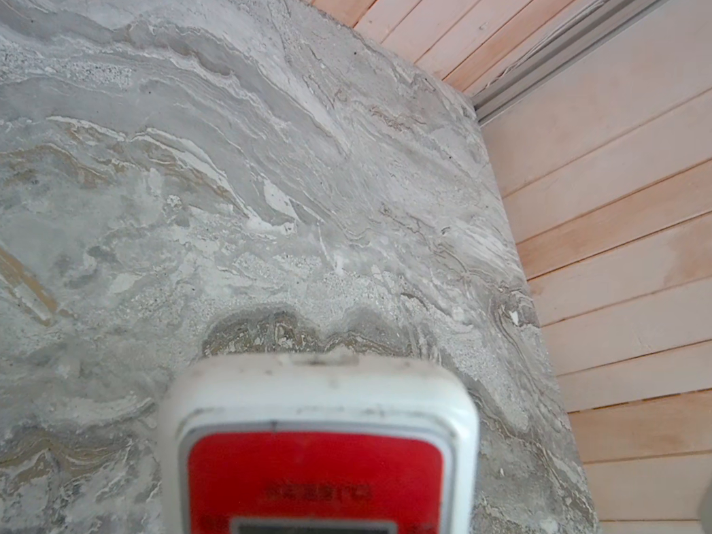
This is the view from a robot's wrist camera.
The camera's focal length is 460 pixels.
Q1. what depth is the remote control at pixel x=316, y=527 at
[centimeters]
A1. 7.4 cm

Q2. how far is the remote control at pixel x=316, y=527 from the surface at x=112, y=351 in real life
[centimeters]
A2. 19.2 cm

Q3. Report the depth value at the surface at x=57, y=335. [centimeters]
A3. 20.7 cm

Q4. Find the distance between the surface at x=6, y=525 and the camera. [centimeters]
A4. 16.8 cm

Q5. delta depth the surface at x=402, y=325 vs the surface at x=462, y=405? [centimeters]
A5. 33.4 cm

